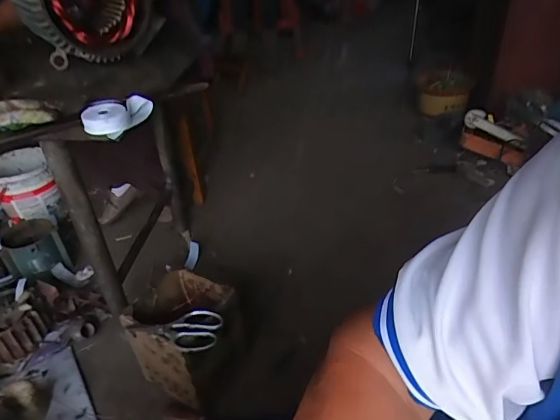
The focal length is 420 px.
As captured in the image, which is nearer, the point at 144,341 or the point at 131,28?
the point at 144,341

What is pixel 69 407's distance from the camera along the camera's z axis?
3.299ft

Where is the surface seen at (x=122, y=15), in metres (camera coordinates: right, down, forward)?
(-0.382, -0.474, 1.026)

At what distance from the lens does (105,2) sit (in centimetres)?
106.0

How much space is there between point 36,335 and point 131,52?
31.64 inches

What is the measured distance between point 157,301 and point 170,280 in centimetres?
6.0

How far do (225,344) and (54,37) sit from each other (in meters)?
0.766

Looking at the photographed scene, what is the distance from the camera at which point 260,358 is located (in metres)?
0.987

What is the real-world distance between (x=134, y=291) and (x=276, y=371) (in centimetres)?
64.2

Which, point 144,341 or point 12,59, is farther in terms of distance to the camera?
point 12,59

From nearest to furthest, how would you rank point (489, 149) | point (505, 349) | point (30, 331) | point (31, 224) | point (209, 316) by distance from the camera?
point (505, 349) → point (209, 316) → point (30, 331) → point (31, 224) → point (489, 149)

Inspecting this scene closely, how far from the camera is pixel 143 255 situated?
141.2 cm

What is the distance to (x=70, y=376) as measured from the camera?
1.075m

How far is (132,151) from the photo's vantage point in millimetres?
1244

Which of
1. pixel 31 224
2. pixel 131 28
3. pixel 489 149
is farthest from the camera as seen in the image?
pixel 489 149

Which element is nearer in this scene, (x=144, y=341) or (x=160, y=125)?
(x=144, y=341)

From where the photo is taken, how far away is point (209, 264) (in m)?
1.520

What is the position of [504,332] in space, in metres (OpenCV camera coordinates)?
(0.125, 0.068, 0.234)

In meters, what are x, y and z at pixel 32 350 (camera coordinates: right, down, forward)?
(-0.672, 0.380, 1.143)

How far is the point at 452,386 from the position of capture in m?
0.266

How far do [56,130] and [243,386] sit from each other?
25.87 inches

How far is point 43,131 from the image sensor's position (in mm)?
731

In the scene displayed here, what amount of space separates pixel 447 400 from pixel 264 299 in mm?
1724
